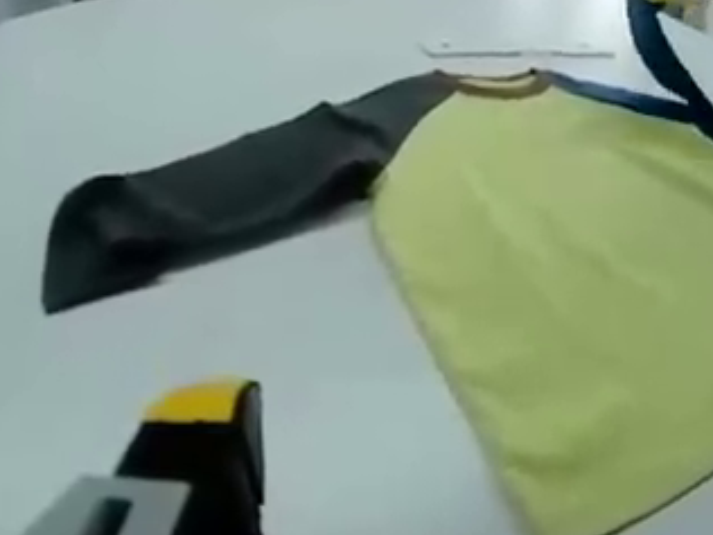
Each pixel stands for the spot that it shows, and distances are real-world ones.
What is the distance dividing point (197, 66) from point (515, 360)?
0.489 meters

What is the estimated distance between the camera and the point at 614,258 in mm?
270

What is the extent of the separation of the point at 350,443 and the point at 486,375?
7.3cm

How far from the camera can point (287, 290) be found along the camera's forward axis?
26.8 cm

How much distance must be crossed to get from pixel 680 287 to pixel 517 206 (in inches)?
4.89

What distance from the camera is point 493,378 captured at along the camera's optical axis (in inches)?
8.59

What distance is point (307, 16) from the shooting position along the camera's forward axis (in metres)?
0.659

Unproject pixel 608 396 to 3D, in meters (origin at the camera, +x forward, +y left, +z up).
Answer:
(0.203, -0.116, -0.067)

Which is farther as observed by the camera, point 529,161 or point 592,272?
point 529,161

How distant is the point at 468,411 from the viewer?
0.679 feet

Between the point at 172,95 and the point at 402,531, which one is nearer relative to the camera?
the point at 402,531

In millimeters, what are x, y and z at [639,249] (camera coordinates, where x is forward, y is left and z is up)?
(274, -185, 8)

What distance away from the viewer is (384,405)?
214mm

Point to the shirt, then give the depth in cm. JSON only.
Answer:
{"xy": [614, 281], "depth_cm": 25.6}

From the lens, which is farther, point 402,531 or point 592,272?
point 592,272

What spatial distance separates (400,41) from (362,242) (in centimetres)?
39.7

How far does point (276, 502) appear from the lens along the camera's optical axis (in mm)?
182

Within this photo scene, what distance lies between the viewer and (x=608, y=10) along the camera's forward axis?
32.04 inches
